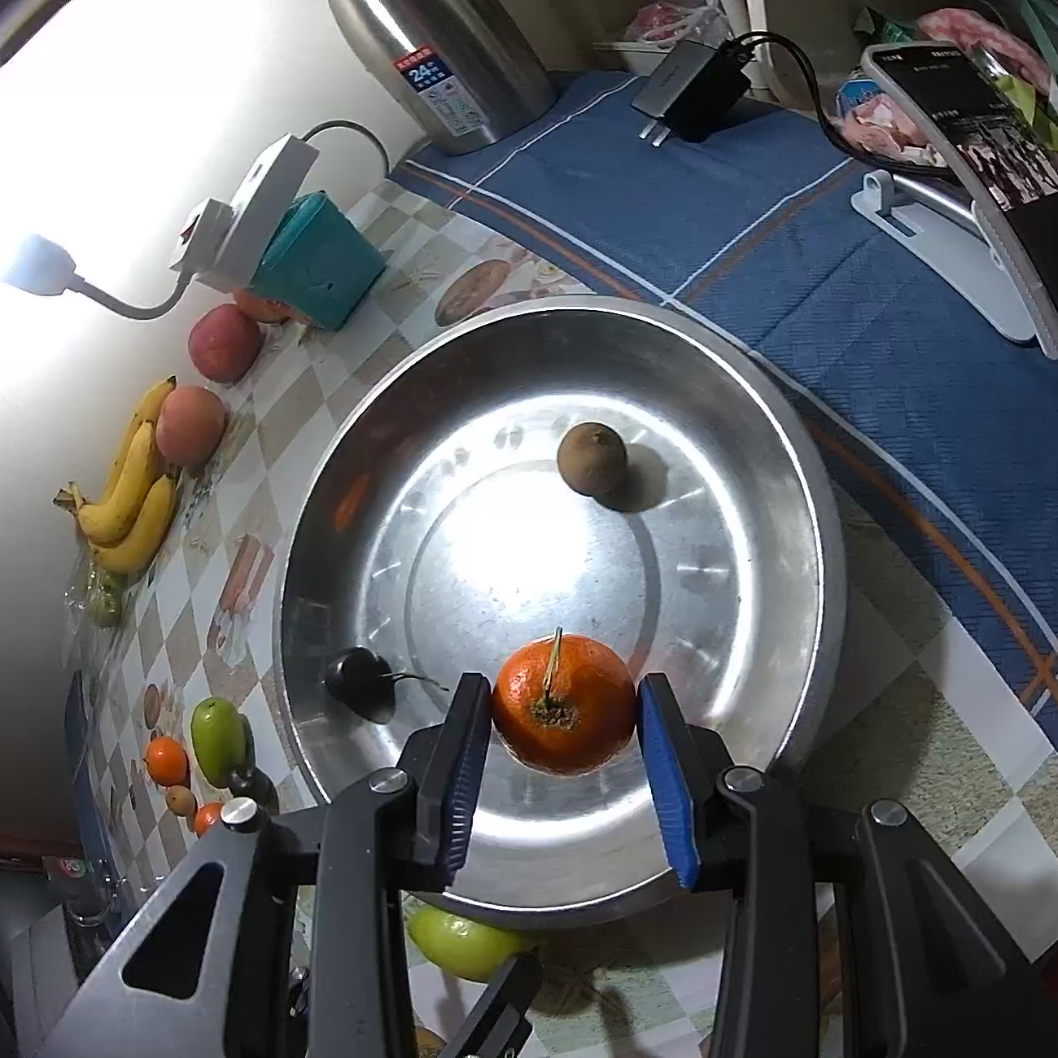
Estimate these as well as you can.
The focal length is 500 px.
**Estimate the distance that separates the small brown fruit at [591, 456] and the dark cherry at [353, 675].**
0.136 m

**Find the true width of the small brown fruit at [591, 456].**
0.025 m

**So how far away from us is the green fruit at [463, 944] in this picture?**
0.132 m

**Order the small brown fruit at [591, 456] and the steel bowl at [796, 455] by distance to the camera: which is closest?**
the steel bowl

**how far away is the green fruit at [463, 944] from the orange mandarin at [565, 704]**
0.106 m

